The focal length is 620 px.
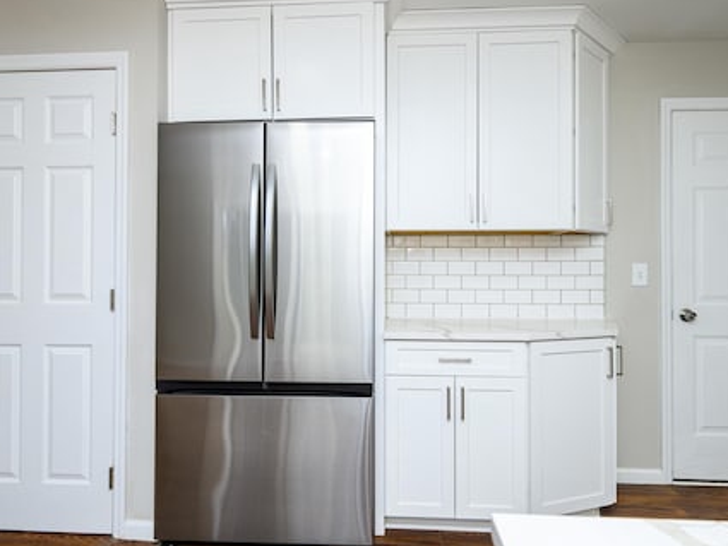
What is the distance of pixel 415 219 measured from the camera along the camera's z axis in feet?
10.3

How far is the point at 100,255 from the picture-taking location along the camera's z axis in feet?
8.95

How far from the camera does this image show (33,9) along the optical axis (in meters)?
2.80

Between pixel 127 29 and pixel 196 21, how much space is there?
11.8 inches

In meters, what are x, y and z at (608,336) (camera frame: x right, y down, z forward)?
(1.17, 0.31, 2.97)

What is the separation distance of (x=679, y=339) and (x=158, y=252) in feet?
9.08

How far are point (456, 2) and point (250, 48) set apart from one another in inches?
39.3

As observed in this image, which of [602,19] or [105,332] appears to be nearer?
[105,332]

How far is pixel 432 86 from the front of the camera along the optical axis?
3.13 metres

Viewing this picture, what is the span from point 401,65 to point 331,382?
164 cm

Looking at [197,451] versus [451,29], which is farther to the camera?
[451,29]

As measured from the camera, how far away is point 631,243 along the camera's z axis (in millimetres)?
3458

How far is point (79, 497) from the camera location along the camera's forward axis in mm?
2683

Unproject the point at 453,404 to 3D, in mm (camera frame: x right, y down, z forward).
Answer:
(392, 582, 2706)

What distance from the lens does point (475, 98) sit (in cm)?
310

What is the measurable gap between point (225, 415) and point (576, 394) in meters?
1.58

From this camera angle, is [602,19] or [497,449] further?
[602,19]

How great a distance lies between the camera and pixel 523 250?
3.44 meters

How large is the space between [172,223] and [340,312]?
807mm

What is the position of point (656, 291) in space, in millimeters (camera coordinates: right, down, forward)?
(1617, 106, 3435)

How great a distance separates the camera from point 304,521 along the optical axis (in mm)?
2522
